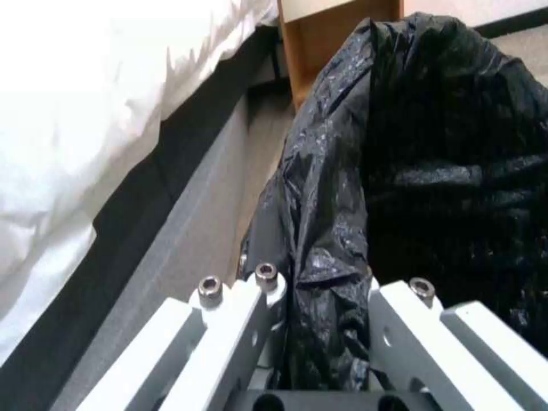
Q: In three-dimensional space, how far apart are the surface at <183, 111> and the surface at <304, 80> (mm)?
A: 721 mm
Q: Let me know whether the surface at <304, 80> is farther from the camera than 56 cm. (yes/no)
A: yes
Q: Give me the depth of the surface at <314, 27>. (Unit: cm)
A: 116.4 cm
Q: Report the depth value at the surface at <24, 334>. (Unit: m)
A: 0.238 m
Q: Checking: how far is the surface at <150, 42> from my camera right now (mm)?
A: 349 mm
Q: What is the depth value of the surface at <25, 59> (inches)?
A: 8.8 in
